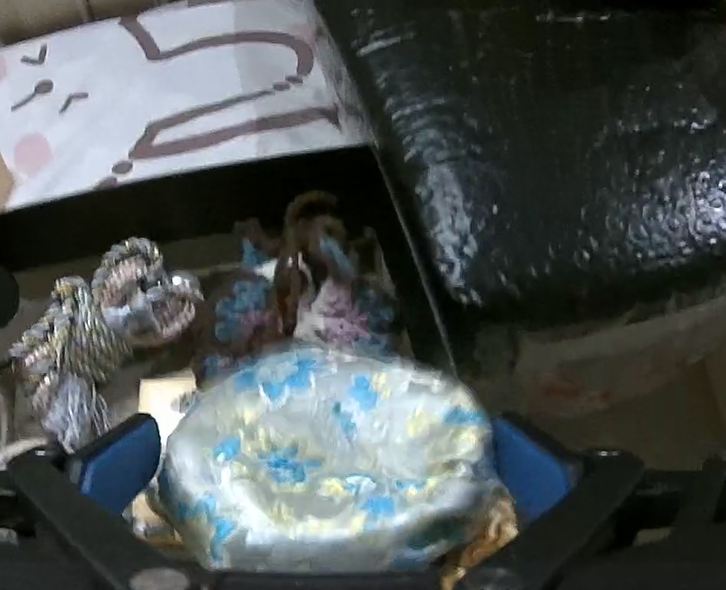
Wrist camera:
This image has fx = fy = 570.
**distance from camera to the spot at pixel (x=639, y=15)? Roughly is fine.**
269 millimetres

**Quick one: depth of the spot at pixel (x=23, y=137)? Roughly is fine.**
345 millimetres

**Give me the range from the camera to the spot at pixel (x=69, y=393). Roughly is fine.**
219 millimetres

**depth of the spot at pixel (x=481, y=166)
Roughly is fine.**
228 millimetres

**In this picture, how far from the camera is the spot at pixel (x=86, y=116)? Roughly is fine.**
355 millimetres

